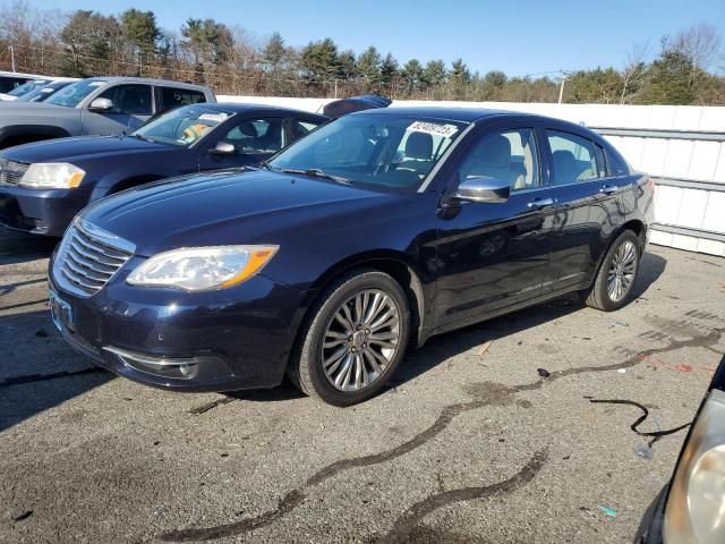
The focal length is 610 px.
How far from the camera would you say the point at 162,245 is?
2.95 m

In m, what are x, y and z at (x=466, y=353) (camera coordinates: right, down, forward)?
(0.74, 0.58, 4.36)

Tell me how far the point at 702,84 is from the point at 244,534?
31.3 meters

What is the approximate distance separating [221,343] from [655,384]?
9.45 feet

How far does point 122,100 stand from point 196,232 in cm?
693

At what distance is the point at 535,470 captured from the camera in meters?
2.94

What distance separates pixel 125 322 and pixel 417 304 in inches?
64.9

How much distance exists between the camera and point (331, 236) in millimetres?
3182

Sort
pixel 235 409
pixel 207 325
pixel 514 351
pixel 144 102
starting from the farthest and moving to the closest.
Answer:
pixel 144 102 → pixel 514 351 → pixel 235 409 → pixel 207 325

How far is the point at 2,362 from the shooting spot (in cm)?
371

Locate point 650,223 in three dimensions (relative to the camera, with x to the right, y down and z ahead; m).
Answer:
(2.76, -0.46, 5.81)

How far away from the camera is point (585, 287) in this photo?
5.12 m

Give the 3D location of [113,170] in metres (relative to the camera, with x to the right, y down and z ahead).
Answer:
(-2.41, -0.98, 5.90)

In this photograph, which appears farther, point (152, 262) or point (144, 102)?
point (144, 102)

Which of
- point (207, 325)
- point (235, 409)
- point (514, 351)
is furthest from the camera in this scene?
point (514, 351)

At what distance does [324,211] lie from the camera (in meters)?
3.30

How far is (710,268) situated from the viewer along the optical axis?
7.73 meters

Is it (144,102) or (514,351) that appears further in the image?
(144,102)

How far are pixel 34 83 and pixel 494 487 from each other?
12.4 m

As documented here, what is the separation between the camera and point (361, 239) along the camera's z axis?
3.27 meters

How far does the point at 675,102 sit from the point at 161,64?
3279 centimetres

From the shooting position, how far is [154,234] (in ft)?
9.96

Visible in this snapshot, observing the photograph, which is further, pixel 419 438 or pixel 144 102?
pixel 144 102
